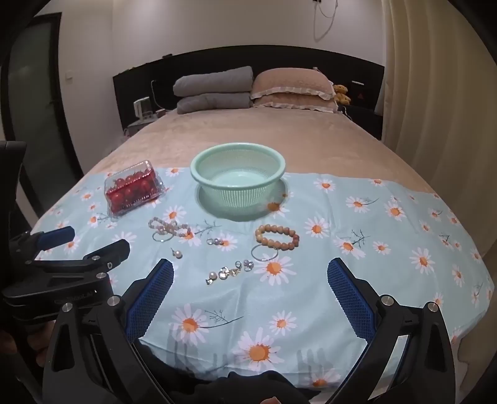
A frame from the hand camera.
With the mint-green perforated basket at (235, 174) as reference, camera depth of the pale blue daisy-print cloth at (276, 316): closer.
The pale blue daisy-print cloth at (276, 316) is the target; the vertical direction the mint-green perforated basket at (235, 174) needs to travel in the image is down.
